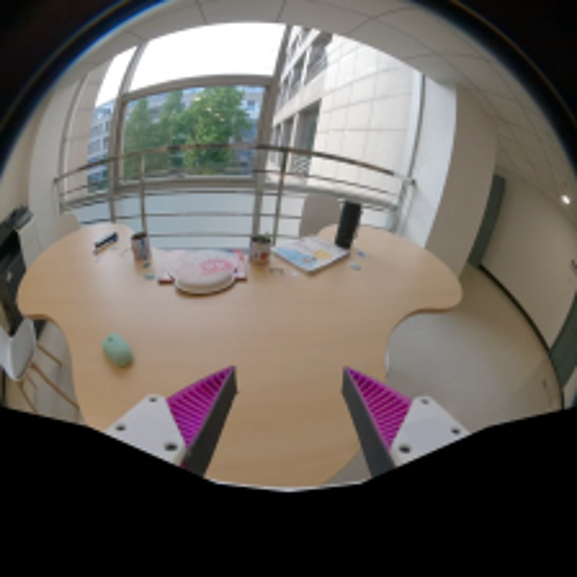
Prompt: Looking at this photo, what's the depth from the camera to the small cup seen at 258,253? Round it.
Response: 72 cm

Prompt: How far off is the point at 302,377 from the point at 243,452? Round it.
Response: 19 cm

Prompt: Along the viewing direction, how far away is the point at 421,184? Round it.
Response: 185 cm

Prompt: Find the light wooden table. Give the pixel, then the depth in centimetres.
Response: 284,323, 55 cm

